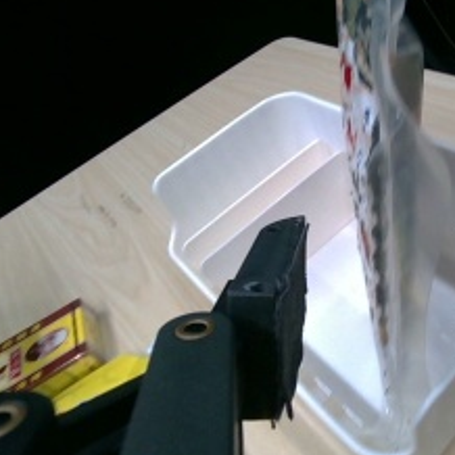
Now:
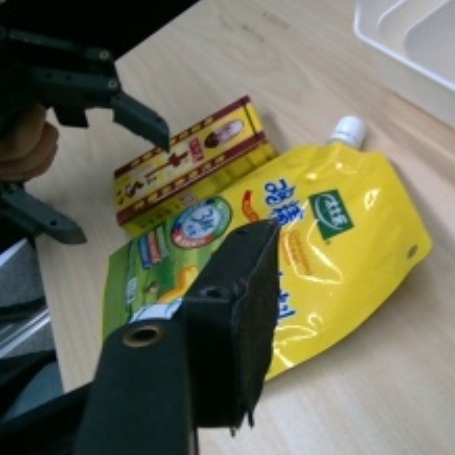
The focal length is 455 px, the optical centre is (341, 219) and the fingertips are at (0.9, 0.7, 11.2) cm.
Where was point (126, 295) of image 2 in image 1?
out of view
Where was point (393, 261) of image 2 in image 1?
out of view
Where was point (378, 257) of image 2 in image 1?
out of view
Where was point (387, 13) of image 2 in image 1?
[190, 240]
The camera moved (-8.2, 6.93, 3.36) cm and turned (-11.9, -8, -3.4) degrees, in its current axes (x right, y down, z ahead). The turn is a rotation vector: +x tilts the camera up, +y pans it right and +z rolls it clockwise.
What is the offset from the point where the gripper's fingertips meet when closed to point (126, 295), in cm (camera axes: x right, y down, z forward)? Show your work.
Match in image 1: out of view, so can't triangulate
Depth by eye ≈ 27.7 cm
Right of the camera = (x − centre x) × depth / focal length = (126 − 341) × 27.7 / 455 = -13.1 cm
Down from the camera = (y − centre y) × depth / focal length = (295 − 219) × 27.7 / 455 = 4.6 cm
Offset = (right, down, depth) − fingertips = (-13.1, 4.6, 27.7) − (0.9, 0.7, 11.2) = (-14.0, 3.9, 16.5) cm
Would the fingertips close on that exact spot? no
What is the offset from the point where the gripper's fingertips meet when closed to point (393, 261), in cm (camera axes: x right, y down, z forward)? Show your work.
Match in image 1: out of view, so can't triangulate
Depth by eye ≈ 21.7 cm
Right of the camera = (x − centre x) × depth / focal length = (393 − 341) × 21.7 / 455 = 2.5 cm
Down from the camera = (y − centre y) × depth / focal length = (261 − 219) × 21.7 / 455 = 2.0 cm
Offset = (right, down, depth) − fingertips = (2.5, 2.0, 21.7) − (0.9, 0.7, 11.2) = (1.6, 1.3, 10.5) cm
Would the fingertips close on that exact spot? no
